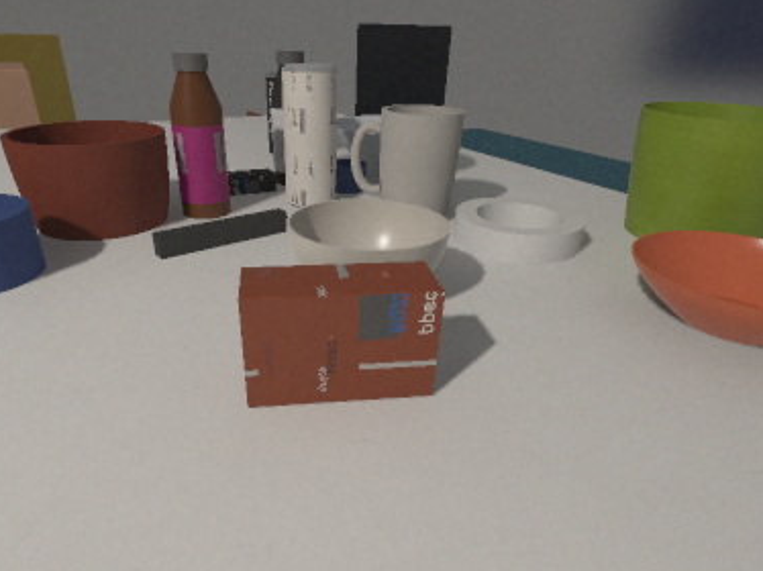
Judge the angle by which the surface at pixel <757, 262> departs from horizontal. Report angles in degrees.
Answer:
Around 48 degrees
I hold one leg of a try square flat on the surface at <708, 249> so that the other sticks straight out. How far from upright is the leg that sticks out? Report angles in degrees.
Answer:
Around 50 degrees
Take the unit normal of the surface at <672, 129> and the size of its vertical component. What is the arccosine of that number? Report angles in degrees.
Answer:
Around 86 degrees
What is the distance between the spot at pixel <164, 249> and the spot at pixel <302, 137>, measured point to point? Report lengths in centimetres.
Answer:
Around 18 centimeters
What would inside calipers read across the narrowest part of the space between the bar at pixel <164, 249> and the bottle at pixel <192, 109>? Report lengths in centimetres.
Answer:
Around 6 centimeters
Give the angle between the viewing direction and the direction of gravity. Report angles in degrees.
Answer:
Around 65 degrees
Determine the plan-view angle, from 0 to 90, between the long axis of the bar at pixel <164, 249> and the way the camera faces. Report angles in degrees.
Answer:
Around 47 degrees
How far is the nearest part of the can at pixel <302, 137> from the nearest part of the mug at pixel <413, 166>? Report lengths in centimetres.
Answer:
Around 2 centimeters
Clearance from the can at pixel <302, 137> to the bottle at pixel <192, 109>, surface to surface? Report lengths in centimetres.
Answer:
Around 6 centimeters
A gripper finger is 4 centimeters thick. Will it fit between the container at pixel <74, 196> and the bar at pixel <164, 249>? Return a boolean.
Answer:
True
